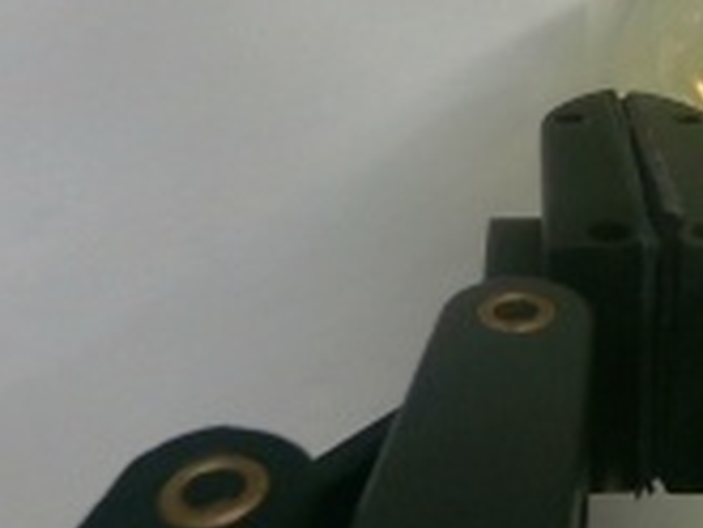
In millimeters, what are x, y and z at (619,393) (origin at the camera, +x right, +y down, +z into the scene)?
(24, 12, 81)

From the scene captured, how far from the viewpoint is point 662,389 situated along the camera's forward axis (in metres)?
0.08

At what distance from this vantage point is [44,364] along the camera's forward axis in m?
0.11

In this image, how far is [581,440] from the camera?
0.06m

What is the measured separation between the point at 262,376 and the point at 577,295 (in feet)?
0.15

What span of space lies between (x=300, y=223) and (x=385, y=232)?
11mm

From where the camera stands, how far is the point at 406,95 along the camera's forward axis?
12.7 cm

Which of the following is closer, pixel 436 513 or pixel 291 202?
pixel 436 513

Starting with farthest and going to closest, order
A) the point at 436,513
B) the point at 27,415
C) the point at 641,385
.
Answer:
the point at 27,415 > the point at 641,385 > the point at 436,513

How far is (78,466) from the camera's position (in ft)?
0.36

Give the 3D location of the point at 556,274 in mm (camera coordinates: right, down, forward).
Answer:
(18, 1, 82)

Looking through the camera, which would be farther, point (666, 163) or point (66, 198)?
point (66, 198)

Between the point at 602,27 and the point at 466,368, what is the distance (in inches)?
3.03

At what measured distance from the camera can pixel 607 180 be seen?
91 mm

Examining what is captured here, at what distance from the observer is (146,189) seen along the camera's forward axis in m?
0.12

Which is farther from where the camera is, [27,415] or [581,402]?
[27,415]

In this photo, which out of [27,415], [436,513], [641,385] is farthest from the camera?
[27,415]

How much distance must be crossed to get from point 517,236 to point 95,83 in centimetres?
6.4

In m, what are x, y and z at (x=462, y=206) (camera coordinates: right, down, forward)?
(0.015, -0.008, 0.121)

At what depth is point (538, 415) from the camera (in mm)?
64

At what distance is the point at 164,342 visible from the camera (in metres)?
0.11

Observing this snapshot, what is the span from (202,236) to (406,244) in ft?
0.08

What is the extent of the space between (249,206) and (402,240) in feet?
0.06
